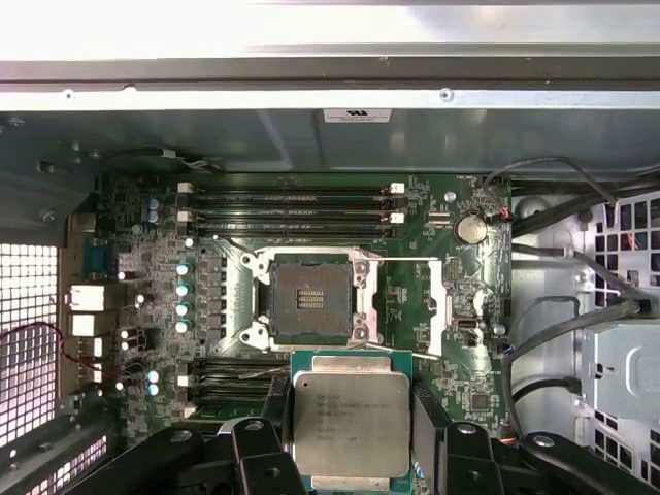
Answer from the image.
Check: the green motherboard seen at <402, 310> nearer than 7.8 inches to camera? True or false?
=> false
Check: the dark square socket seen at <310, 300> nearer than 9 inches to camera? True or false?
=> false
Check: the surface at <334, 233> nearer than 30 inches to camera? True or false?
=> true
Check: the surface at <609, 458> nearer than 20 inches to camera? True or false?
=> true
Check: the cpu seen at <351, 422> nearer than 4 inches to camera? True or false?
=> false
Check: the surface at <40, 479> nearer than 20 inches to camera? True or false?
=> true
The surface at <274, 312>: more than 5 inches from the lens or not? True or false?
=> true
